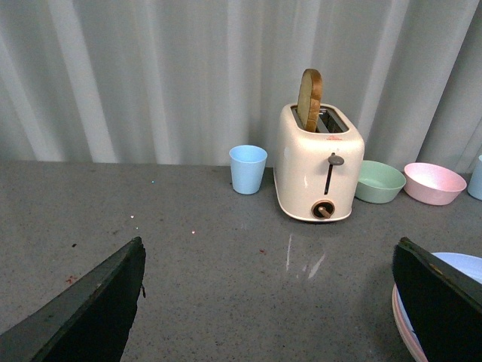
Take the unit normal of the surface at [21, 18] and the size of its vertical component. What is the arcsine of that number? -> About 7°
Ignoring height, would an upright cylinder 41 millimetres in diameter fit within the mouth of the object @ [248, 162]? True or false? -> True
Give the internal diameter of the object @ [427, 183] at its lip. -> About 122 millimetres
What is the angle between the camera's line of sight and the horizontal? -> About 30°
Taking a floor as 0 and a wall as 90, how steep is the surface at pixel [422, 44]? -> About 89°
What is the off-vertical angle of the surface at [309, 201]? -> About 0°
